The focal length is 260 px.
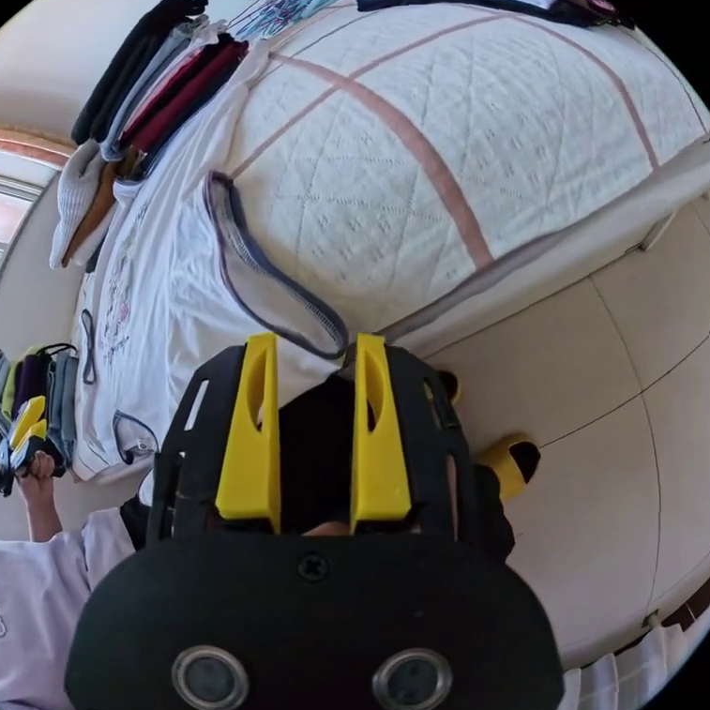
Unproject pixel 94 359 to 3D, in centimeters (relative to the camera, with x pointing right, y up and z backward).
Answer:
(-45.8, 0.0, -32.2)

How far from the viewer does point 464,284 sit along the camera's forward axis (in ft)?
0.559

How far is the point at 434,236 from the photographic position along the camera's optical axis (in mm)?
148

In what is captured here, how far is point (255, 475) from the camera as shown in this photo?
6.2cm

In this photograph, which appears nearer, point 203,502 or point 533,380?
point 203,502

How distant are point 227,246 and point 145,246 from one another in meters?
0.179

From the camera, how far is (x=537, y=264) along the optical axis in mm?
165

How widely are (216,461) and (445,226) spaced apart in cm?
16.2

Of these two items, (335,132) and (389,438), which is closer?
(389,438)

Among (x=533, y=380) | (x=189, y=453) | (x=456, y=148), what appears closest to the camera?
(x=189, y=453)

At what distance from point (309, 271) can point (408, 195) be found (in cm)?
7.6

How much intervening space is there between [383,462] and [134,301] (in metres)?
0.309

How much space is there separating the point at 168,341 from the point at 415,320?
0.661 ft

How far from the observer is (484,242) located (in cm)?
14.8

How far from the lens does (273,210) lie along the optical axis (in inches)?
6.09

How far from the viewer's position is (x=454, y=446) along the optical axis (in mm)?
76

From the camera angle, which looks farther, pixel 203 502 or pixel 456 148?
pixel 456 148

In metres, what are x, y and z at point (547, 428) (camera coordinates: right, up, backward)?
(0.454, -0.159, -0.520)

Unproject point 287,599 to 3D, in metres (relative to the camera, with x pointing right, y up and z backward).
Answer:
(-0.011, -0.047, -0.036)

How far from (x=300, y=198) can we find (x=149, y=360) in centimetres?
20.5

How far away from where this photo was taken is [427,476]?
67mm

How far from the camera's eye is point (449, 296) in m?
0.179

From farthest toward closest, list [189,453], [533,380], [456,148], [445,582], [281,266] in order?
[533,380]
[281,266]
[456,148]
[189,453]
[445,582]
